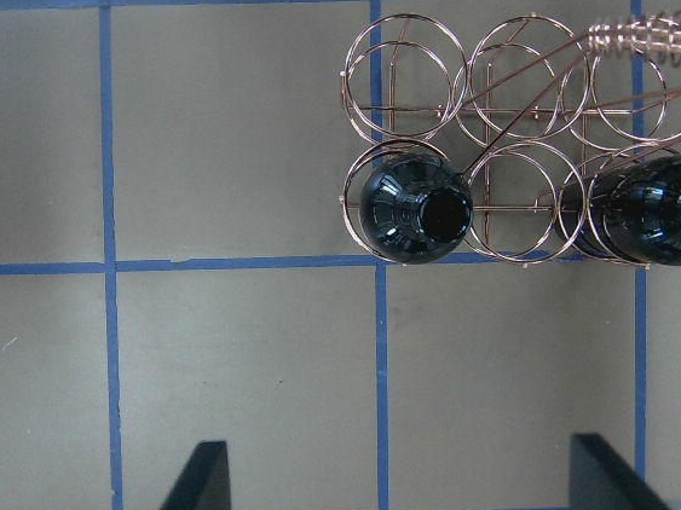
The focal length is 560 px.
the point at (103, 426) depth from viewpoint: 51.9cm
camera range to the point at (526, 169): 49.7cm
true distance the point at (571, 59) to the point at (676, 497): 41.5cm
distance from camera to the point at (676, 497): 51.2cm
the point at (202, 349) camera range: 51.4cm
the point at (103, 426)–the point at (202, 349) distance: 11.5cm
